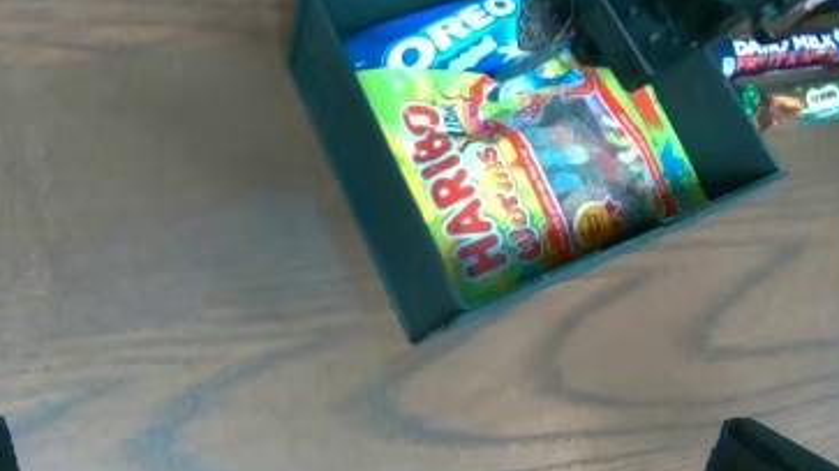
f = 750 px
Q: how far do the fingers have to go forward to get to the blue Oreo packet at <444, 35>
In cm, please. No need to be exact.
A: 35
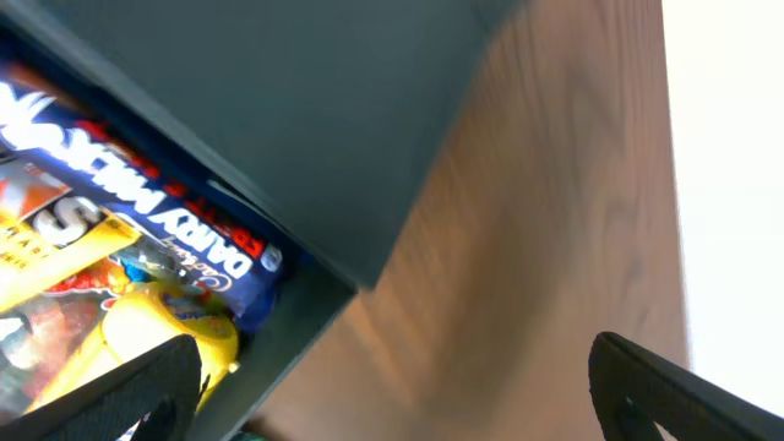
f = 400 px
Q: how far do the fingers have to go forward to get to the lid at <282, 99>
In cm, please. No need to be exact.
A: 11
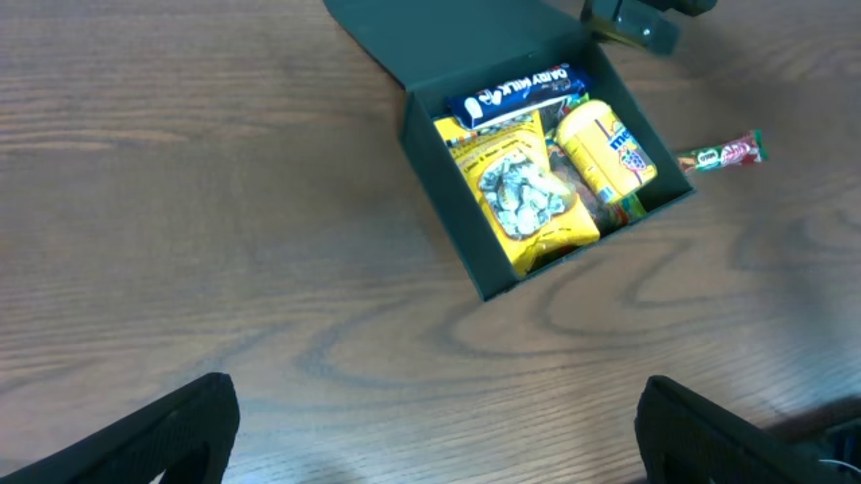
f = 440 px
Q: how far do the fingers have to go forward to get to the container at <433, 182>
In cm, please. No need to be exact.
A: 31
